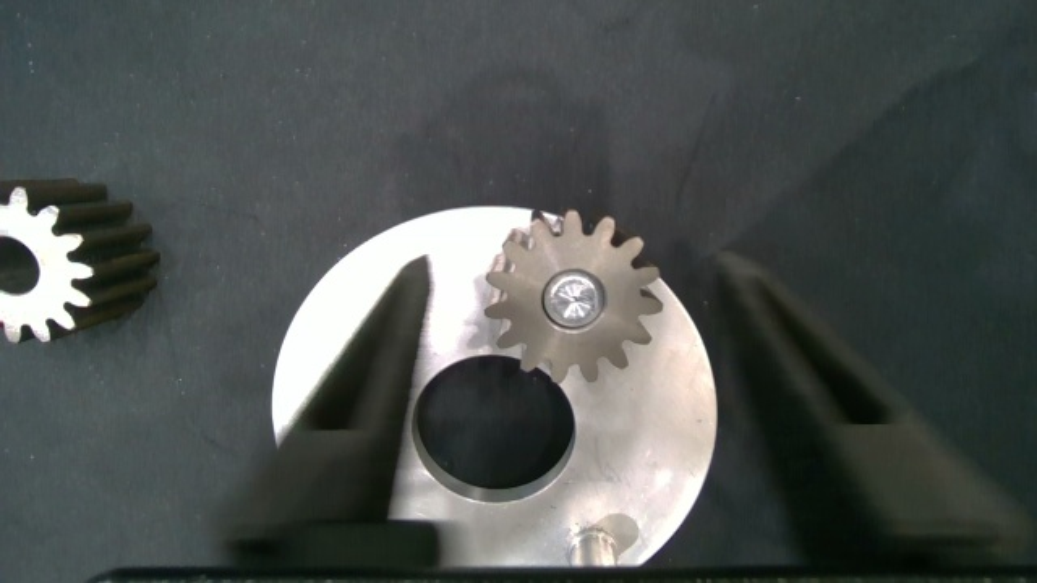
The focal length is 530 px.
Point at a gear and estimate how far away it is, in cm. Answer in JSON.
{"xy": [574, 297], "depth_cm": 11.5}
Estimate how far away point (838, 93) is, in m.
0.15
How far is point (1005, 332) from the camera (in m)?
0.16
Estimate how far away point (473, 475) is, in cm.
17.5
